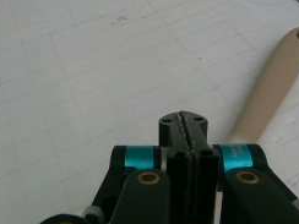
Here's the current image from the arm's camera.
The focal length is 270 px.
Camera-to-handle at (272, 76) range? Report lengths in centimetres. ~19.2 cm.
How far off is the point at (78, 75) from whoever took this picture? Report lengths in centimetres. ~20.6 cm.
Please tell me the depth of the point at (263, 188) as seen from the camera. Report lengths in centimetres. ~6.3 cm.
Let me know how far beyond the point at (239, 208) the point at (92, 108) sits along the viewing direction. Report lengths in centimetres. ~12.7 cm.
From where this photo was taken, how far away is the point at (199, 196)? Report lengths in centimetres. ~7.6 cm.
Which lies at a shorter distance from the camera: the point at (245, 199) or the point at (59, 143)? The point at (245, 199).
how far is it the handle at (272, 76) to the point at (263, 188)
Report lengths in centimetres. ~14.9 cm.
